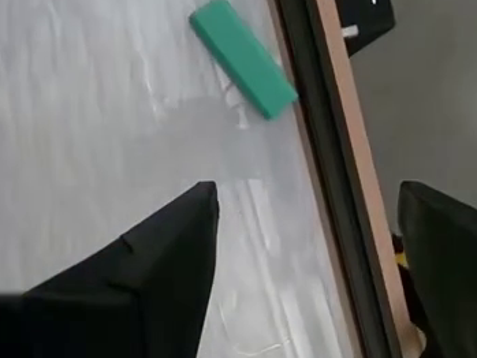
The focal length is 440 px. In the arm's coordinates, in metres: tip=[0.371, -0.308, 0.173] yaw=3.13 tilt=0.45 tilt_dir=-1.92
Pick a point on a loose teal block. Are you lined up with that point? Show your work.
Loose teal block: pixel (243, 58)
Where the gripper would land: (234, 177)
Error right in the image ≈ 0.002 m
Error up in the image ≈ 0.072 m
Image right, in the arm's axes = (cos(yaw), sin(yaw)) = (cos(3.13), sin(3.13)) = (-1.000, 0.012)
Image up, in the arm's axes = (-sin(yaw), cos(yaw)) = (-0.012, -1.000)
Move = error right × image right + error up × image up = 0.002 × (-1.000, 0.012) + 0.072 × (-0.012, -1.000) = (-0.003, -0.072) m
New position = tip + move = (0.371, -0.308) + (-0.003, -0.072) = (0.368, -0.380) m
Distance to move = √((-0.003)² + (-0.072)²) = 0.072 m
Lined up (within 0.02 m)? 0.072 ≥ 0.02, so no
